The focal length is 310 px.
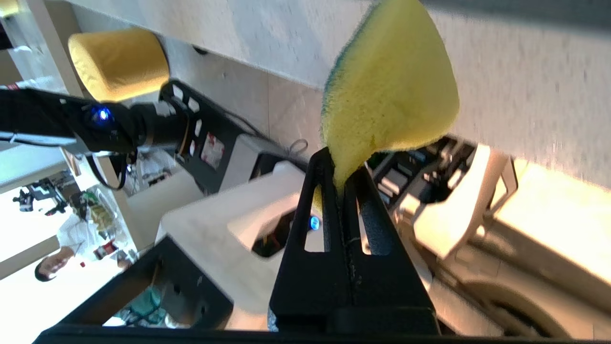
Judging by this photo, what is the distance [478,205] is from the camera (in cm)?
95.2

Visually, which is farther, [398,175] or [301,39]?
[398,175]

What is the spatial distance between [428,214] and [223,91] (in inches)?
54.87

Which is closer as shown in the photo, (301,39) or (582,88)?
(582,88)

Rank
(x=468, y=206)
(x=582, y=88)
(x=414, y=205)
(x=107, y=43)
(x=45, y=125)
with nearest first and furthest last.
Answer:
(x=582, y=88) → (x=45, y=125) → (x=468, y=206) → (x=414, y=205) → (x=107, y=43)

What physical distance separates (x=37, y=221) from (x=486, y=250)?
15.336 feet

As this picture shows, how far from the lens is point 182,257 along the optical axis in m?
0.267

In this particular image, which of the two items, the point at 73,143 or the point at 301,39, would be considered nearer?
the point at 301,39

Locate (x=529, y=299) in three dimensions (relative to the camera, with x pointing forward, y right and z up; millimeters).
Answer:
(1009, 739, -424)

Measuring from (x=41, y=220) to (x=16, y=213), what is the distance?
24.0 cm

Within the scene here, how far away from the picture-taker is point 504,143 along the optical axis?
0.259 meters

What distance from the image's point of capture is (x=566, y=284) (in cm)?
109.4

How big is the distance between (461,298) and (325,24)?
0.362m

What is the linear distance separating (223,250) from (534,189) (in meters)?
1.145

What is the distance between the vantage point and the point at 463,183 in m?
0.947

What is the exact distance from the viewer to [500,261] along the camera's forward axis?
3.906ft

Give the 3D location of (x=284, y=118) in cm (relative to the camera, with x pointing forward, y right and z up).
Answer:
(165.2, -11.6, 28.4)

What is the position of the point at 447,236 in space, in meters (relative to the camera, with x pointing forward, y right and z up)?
(1.063, 0.491, -0.225)

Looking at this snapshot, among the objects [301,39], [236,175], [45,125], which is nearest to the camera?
[301,39]

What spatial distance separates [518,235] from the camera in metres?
1.133

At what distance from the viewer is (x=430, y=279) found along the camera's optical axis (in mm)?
397

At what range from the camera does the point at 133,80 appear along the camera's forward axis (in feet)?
6.451

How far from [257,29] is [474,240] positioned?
48.27 inches
